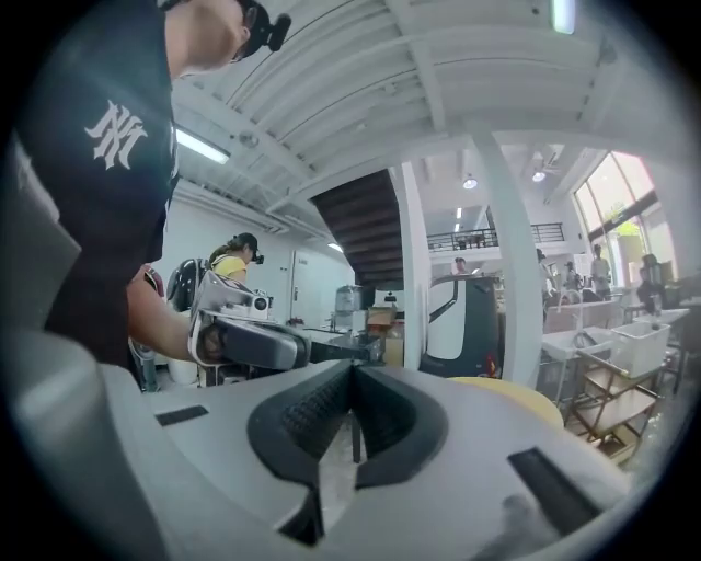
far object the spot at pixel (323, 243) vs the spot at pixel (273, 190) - the spot at pixel (323, 243)
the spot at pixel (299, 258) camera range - 3.7 m
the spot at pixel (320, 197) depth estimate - 2.3 m
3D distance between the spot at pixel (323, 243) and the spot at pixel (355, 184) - 2.4 m
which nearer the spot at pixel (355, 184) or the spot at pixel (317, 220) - the spot at pixel (355, 184)
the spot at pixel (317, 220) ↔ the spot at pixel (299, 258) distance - 1.1 m
